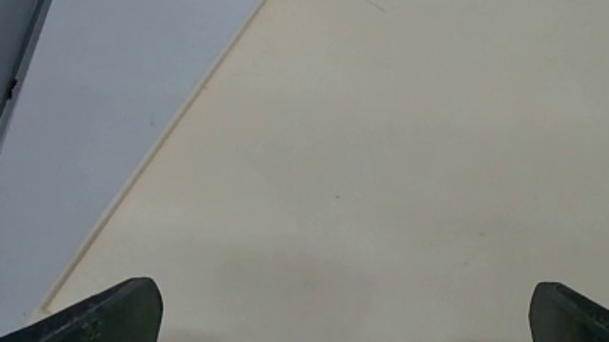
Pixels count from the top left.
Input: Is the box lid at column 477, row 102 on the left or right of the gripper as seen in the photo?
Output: right
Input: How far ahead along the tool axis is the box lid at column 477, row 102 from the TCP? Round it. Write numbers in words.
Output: eight centimetres
